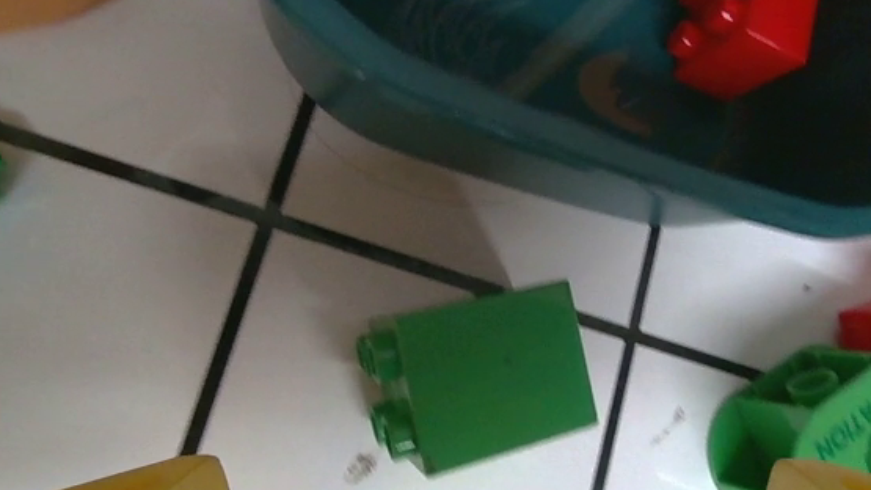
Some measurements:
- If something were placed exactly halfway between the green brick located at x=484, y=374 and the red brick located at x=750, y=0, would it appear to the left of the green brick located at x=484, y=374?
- no
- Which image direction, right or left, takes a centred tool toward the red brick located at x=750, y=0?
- right
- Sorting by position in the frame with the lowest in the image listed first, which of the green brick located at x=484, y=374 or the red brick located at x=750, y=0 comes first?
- the green brick
